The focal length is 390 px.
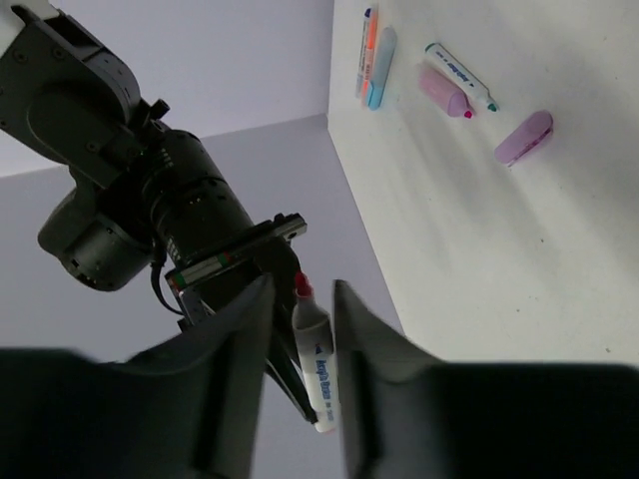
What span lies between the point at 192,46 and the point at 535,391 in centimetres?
77.8

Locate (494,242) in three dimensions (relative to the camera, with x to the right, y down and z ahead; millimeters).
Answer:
(159, 1, 350)

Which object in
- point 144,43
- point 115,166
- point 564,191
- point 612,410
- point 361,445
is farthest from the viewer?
point 144,43

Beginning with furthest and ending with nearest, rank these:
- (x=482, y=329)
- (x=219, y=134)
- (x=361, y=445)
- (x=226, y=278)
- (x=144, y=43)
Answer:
(x=219, y=134)
(x=144, y=43)
(x=482, y=329)
(x=226, y=278)
(x=361, y=445)

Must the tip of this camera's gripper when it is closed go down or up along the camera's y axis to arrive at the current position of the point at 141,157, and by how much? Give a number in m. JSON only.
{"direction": "up", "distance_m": 0.074}

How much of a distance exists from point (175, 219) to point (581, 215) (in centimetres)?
25.7

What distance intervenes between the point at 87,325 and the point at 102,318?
2.7cm

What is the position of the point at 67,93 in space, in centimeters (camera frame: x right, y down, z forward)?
(-13.4, -8.0, 20.7)

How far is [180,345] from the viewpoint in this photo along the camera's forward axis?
0.280ft

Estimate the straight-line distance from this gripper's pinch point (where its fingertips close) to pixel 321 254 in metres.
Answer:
0.60

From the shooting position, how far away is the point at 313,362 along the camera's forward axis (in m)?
0.14

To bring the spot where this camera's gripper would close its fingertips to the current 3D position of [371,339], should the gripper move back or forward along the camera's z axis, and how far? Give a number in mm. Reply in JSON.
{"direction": "back", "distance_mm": 60}

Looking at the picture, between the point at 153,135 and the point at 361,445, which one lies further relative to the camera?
the point at 153,135

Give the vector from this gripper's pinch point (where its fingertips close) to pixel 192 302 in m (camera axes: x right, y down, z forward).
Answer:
(-0.058, 0.013, 0.049)

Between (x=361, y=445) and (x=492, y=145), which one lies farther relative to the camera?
(x=492, y=145)

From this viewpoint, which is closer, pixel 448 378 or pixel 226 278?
pixel 448 378

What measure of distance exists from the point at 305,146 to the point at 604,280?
27.47 inches

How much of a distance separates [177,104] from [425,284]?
0.60m

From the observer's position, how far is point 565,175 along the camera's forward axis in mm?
255

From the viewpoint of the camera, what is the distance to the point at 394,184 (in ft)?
1.82

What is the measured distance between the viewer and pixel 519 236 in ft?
1.03

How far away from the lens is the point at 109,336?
0.67m

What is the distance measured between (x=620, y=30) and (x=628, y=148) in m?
0.06

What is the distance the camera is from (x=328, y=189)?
815mm

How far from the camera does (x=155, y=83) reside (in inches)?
28.54

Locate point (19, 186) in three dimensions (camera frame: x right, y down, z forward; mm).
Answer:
(-620, -116, 802)

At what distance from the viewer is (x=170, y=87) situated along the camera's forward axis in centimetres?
74.1
